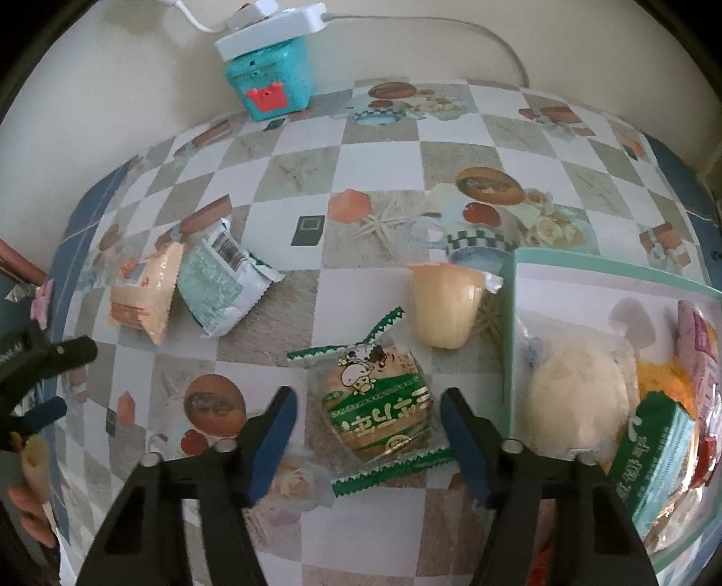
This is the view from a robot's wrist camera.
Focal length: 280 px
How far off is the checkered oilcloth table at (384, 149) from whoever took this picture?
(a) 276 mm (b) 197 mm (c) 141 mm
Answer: b
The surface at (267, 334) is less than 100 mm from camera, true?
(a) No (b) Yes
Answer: a
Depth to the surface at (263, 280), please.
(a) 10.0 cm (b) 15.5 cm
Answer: b
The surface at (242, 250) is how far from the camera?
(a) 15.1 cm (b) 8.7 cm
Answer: a
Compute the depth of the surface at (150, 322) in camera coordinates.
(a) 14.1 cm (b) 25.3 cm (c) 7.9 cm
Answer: a
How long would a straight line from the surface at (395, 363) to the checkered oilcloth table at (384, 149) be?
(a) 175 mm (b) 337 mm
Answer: a
